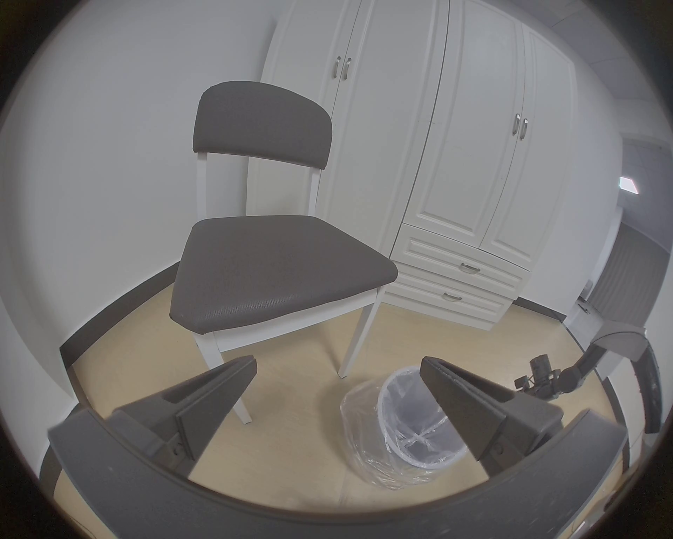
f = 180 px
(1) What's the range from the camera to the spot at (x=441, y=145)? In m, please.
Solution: The camera is 0.576 m from the spot at (x=441, y=145).
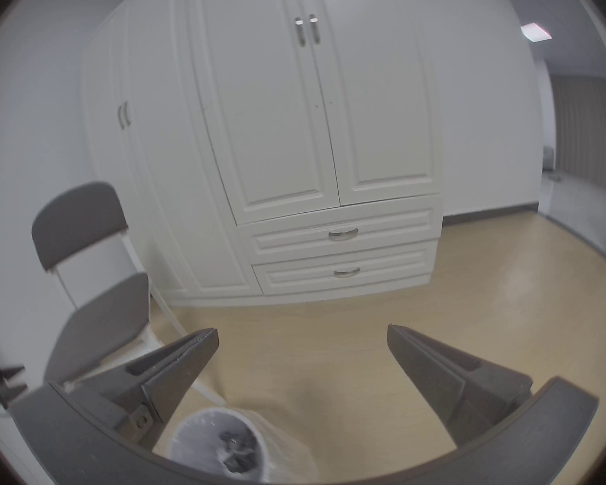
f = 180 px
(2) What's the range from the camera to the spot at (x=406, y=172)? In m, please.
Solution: The camera is 0.555 m from the spot at (x=406, y=172).
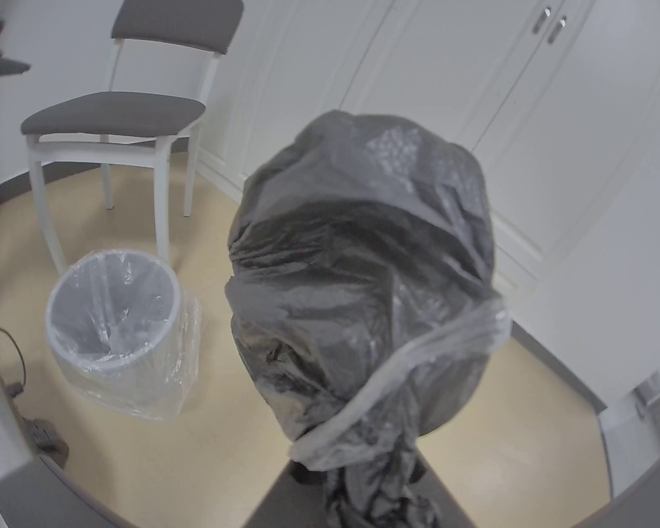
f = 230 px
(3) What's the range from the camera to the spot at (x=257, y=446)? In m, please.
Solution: The camera is 0.393 m from the spot at (x=257, y=446).
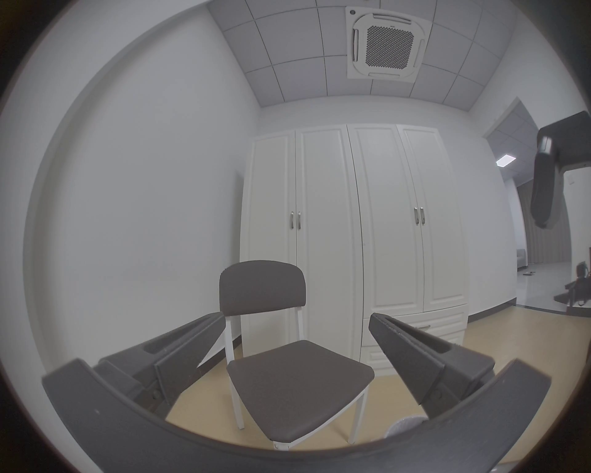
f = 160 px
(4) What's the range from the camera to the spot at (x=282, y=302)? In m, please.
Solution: The camera is 0.631 m from the spot at (x=282, y=302).
